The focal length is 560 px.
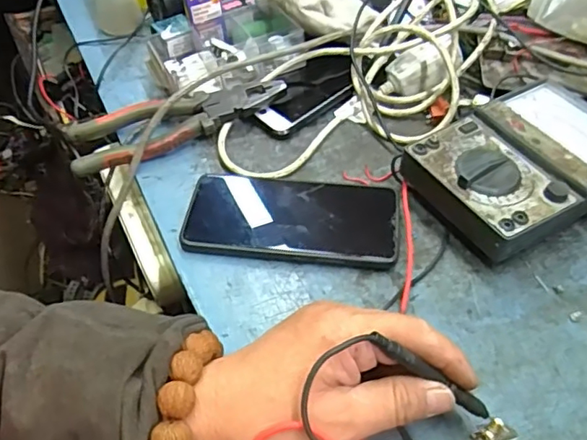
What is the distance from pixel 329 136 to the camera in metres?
0.508

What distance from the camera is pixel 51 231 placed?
1.312 meters

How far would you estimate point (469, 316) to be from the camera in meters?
0.387

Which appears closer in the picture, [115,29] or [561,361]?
[561,361]

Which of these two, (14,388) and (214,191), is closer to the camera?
(14,388)

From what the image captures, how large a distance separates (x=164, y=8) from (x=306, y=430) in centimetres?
50.3

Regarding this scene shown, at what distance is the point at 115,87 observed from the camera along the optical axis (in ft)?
1.862

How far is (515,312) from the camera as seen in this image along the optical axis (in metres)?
0.389

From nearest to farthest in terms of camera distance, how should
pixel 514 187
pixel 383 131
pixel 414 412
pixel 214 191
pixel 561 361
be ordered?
pixel 414 412 < pixel 561 361 < pixel 514 187 < pixel 214 191 < pixel 383 131

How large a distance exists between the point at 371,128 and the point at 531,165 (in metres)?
0.149

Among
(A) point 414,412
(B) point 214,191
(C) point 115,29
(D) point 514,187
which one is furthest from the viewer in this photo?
(C) point 115,29

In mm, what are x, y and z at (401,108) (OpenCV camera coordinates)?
(102, -105, 527)

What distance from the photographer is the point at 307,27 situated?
546mm

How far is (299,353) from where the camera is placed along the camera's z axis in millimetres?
276

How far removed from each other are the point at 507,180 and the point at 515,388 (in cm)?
14.6

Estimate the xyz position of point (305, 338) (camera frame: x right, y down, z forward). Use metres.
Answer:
(0.006, 0.059, 0.281)

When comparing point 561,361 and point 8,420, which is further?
point 561,361

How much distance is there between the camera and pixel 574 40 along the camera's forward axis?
55.8cm

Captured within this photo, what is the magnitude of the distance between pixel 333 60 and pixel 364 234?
21.5 centimetres

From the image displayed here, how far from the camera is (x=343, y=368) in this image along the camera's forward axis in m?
0.278

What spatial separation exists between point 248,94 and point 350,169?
118 mm

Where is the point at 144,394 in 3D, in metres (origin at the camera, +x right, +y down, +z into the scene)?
(-0.073, 0.086, 0.277)

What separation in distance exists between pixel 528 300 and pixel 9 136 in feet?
5.156
